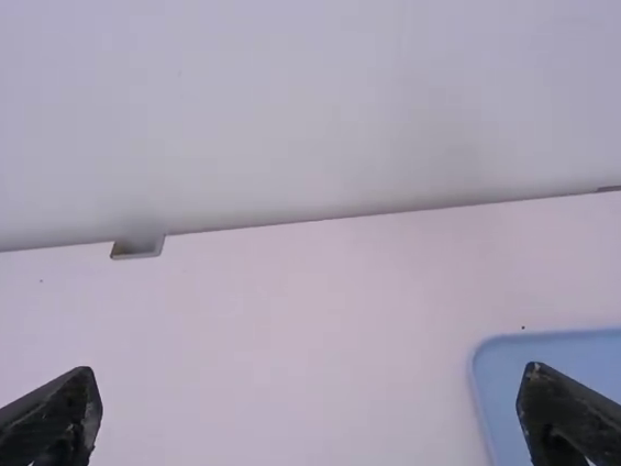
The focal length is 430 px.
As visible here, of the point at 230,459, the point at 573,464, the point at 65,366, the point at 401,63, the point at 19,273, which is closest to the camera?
the point at 573,464

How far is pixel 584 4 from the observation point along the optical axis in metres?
0.362

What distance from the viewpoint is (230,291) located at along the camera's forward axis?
464mm

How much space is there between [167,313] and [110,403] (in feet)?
0.328

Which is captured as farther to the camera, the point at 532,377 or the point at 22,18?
the point at 22,18

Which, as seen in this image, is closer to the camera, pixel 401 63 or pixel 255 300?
pixel 401 63

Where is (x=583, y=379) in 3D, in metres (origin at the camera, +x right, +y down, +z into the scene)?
(0.229, 0.123, 0.361)

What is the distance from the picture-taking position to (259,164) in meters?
0.479

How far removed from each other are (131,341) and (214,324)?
8.7 centimetres

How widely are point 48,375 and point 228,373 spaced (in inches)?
7.18

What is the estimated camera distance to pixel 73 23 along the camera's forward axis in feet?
1.187

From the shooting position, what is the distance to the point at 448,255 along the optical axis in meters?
0.464

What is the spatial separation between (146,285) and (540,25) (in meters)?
0.466

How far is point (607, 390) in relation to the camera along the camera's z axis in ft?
1.157

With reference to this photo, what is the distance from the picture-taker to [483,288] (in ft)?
1.420

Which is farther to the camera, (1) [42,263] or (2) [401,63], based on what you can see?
(1) [42,263]

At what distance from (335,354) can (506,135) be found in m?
0.290

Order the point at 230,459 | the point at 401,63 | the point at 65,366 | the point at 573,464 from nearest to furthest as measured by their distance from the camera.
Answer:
the point at 573,464 < the point at 230,459 < the point at 401,63 < the point at 65,366

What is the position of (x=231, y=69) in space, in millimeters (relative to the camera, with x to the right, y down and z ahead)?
(-73, -151, 396)

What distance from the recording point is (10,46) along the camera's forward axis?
37.6cm

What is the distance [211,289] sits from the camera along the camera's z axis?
1.537 feet

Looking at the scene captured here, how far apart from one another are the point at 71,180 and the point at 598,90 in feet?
1.860

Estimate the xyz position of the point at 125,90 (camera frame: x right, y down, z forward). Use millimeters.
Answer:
(-177, -137, 409)
